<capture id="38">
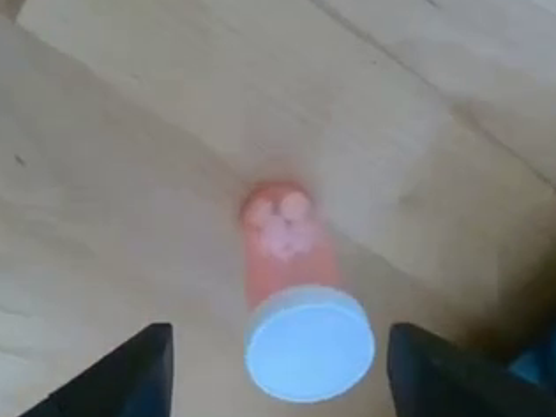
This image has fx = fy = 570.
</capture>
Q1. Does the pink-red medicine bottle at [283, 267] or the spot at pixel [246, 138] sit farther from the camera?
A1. the spot at pixel [246, 138]

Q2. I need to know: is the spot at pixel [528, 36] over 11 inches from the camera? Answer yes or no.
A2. no

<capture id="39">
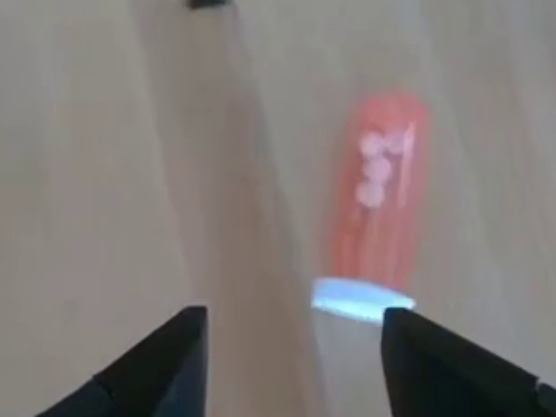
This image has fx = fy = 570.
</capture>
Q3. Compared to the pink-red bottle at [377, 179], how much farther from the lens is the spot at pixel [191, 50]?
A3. 6 inches

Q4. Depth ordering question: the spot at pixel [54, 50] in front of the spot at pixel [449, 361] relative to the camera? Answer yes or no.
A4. no

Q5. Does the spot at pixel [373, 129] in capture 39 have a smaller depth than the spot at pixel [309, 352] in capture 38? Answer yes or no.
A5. no

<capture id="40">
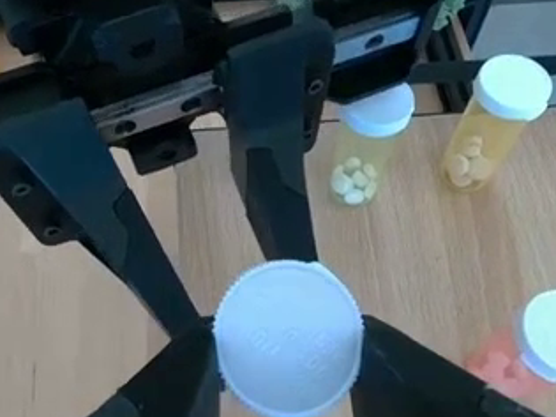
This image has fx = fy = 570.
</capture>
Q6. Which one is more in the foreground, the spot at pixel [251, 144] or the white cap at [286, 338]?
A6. the white cap at [286, 338]

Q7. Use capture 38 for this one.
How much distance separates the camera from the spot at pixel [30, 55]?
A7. 6 inches

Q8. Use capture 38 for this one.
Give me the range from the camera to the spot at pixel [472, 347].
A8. 8 inches

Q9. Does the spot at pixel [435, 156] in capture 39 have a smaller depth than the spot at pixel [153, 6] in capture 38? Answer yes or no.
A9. no

